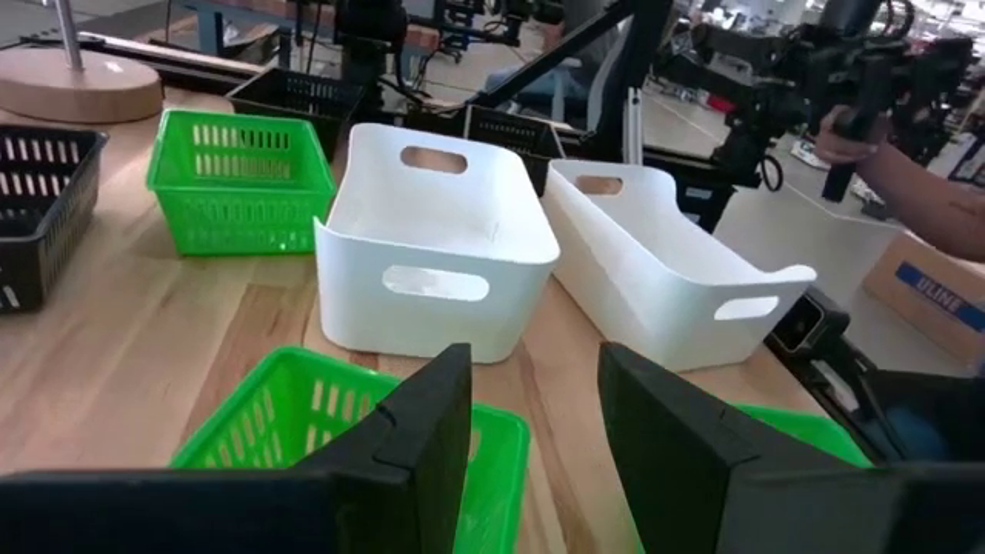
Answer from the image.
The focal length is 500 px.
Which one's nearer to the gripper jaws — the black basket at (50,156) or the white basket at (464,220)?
white basket
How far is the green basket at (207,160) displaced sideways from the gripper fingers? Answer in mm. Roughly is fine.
left 264
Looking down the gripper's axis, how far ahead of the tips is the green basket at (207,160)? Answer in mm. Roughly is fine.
344
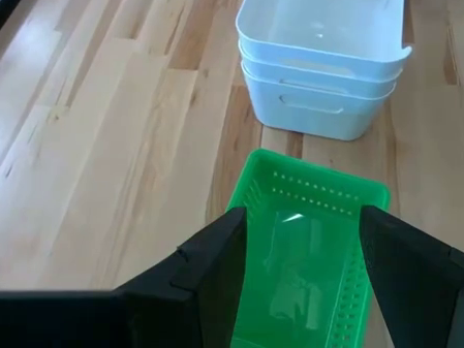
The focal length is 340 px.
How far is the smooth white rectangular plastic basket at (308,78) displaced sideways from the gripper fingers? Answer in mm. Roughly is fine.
right 14
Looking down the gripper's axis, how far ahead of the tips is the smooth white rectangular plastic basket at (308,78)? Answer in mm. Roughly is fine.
184
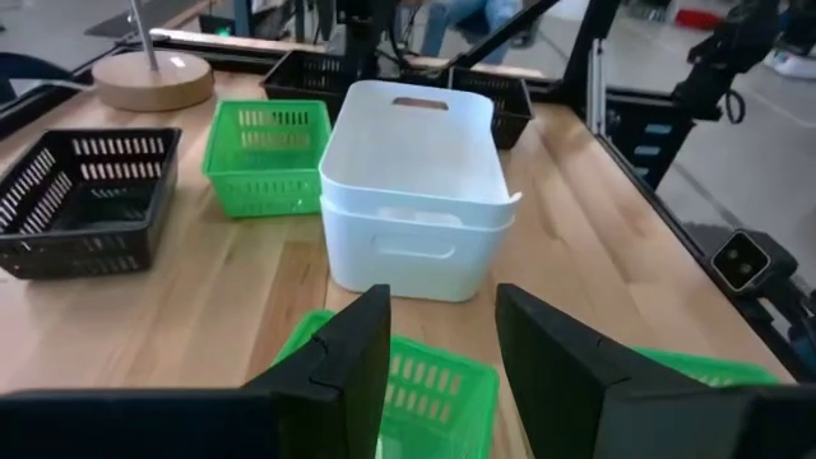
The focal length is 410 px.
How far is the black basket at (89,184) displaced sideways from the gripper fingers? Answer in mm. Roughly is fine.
left 311
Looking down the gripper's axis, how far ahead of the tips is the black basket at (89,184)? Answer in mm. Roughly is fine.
276
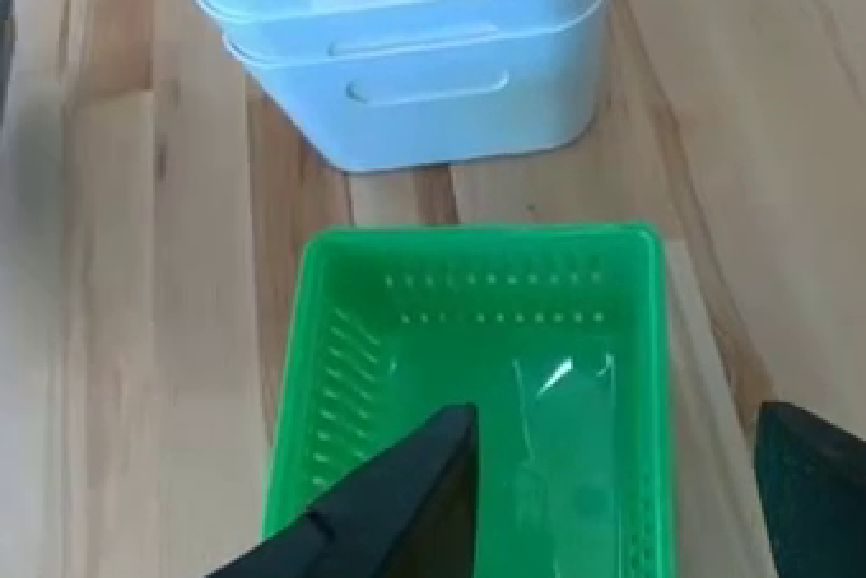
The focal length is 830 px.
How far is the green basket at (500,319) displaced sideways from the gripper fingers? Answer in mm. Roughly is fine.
left 30
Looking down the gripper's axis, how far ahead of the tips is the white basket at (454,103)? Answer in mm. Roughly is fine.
218
